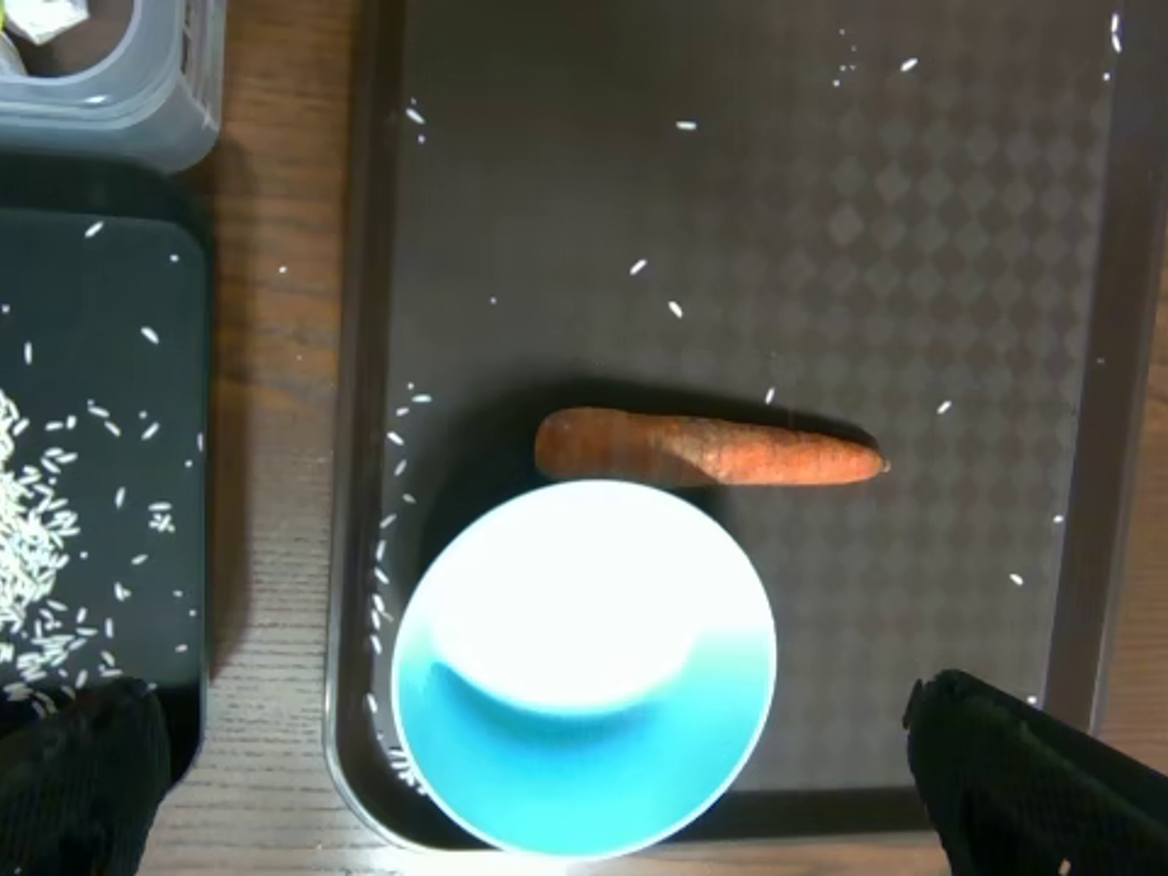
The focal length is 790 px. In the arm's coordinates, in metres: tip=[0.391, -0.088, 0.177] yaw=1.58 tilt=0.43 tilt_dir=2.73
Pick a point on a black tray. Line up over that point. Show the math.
Black tray: at (891, 222)
Going straight down, the gripper lands at: (431, 503)
Error right in the picture ≈ 0.169 m
Error up in the picture ≈ 0.103 m
Picture right, in the arm's axes = (cos(yaw), sin(yaw)) = (cos(1.58), sin(1.58)) = (-0.009, 1.000)
Picture up, in the arm's axes = (-sin(yaw), cos(yaw)) = (-1.000, -0.009)
Move = error right * picture right + error up * picture up = 0.169 * (-0.009, 1.000) + 0.103 * (-1.000, -0.009) = (-0.105, 0.168) m
Goal = tip + move = (0.391, -0.088) + (-0.105, 0.168) = (0.286, 0.080) m
Distance to move = sqrt((-0.105)^2 + 0.168^2) = 0.198 m
Lined up before moving (within 0.02 m)? 0.198 >= 0.02, so no
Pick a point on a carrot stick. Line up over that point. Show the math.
Carrot stick: at (599, 441)
Going straight down, the gripper lands at: (431, 503)
Error right in the picture ≈ 0.057 m
Error up in the picture ≈ 0.021 m
Picture right, in the arm's axes = (cos(yaw), sin(yaw)) = (cos(1.58), sin(1.58)) = (-0.009, 1.000)
Picture up, in the arm's axes = (-sin(yaw), cos(yaw)) = (-1.000, -0.009)
Move = error right * picture right + error up * picture up = 0.057 * (-0.009, 1.000) + 0.021 * (-1.000, -0.009) = (-0.022, 0.057) m
Goal = tip + move = (0.391, -0.088) + (-0.022, 0.057) = (0.369, -0.031) m
Distance to move = sqrt((-0.022)^2 + 0.057^2) = 0.061 m
Lined up before moving (within 0.02 m)? 0.061 >= 0.02, so no
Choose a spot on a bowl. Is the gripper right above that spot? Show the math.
Bowl: at (582, 682)
Going straight down, the gripper lands at: (431, 503)
Error right in the picture ≈ 0.053 m
Error up in the picture ≈ -0.065 m
Picture right, in the arm's axes = (cos(yaw), sin(yaw)) = (cos(1.58), sin(1.58)) = (-0.009, 1.000)
Picture up, in the arm's axes = (-sin(yaw), cos(yaw)) = (-1.000, -0.009)
Move = error right * picture right + error up * picture up = 0.053 * (-0.009, 1.000) + (-0.065) * (-1.000, -0.009) = (0.065, 0.054) m
Goal = tip + move = (0.391, -0.088) + (0.065, 0.054) = (0.456, -0.034) m
Distance to move = sqrt(0.065^2 + 0.054^2) = 0.085 m
Lined up (within 0.02 m)? 0.085 >= 0.02, so no
